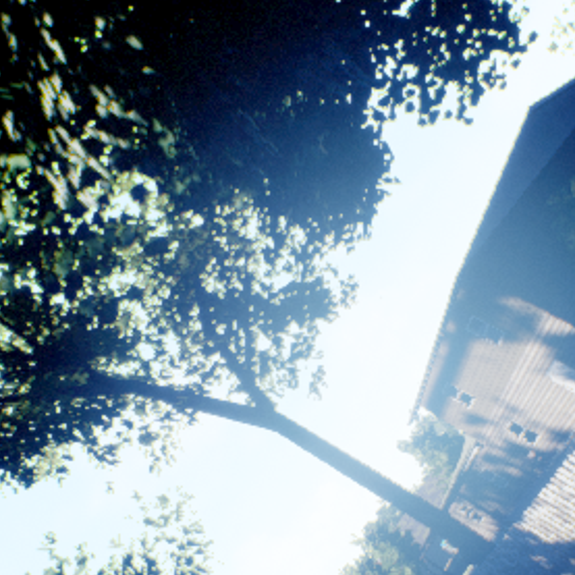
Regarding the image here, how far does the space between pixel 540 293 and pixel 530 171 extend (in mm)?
7018

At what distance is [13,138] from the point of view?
43.5ft

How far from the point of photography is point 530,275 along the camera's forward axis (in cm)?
2553

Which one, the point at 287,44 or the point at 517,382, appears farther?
the point at 517,382

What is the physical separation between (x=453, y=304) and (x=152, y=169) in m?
16.5

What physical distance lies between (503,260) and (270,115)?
40.7 ft

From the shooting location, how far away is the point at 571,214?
21736 millimetres

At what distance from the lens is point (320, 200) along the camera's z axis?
57.6ft

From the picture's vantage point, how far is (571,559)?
34.5 ft

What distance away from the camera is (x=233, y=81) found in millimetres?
14492

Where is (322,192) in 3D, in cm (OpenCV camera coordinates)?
(101, -227, 1772)

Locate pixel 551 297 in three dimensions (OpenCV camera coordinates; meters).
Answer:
(10.15, 0.44, 24.78)

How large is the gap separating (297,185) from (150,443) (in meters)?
19.4

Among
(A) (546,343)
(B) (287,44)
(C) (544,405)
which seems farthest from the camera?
(C) (544,405)

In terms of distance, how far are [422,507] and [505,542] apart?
7.71m

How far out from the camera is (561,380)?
2581 cm

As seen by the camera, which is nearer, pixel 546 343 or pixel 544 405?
pixel 546 343

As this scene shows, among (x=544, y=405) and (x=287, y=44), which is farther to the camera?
(x=544, y=405)

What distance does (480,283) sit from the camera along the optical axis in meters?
25.6

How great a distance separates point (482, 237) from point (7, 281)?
17.2 m

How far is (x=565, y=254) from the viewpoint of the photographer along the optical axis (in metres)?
26.3

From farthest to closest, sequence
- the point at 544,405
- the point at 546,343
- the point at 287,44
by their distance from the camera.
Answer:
the point at 544,405 > the point at 546,343 > the point at 287,44

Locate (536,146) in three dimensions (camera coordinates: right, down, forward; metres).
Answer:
(11.39, -6.18, 30.64)
